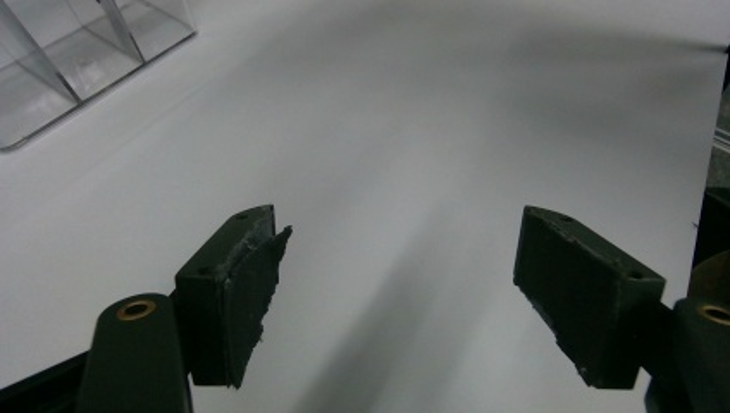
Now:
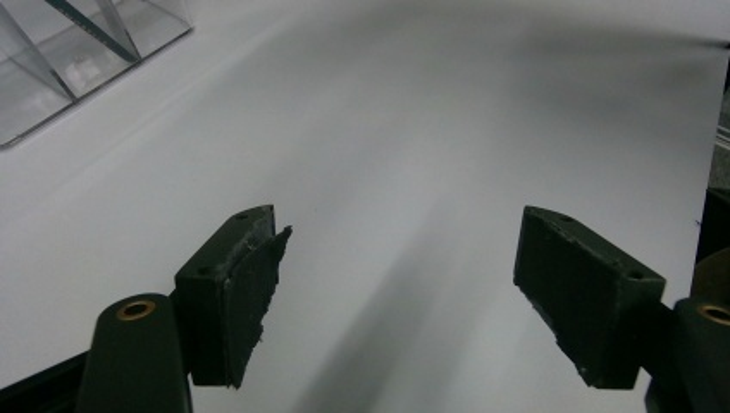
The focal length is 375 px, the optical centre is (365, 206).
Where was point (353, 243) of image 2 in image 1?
[353, 244]
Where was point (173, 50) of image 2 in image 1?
[176, 54]
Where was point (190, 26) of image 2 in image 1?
[193, 30]
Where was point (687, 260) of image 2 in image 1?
[686, 262]
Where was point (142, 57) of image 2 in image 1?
[145, 60]
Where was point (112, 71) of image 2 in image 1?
[117, 74]
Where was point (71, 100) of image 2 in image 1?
[76, 103]
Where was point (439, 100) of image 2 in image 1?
[439, 103]
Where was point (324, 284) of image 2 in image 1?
[324, 284]
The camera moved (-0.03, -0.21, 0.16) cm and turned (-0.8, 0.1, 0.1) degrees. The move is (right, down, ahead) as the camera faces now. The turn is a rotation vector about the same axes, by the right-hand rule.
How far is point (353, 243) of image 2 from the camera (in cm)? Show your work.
In image 1: (353, 244)
Lens distortion: small
With the camera's turn undone = (353, 244) rotated by (0.8, -0.1, -0.1) degrees = (352, 239)
Parallax in y = 239 − 243 = -4 px, too small to triangulate
Estimated depth ≈ 17.4 cm
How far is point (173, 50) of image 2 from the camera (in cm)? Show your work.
In image 1: (176, 54)
Lens distortion: small
With the camera's turn undone = (176, 54) rotated by (0.8, -0.1, -0.1) degrees = (174, 48)
Parallax in y = 48 − 50 = -2 px, too small to triangulate
Estimated depth ≈ 22.7 cm
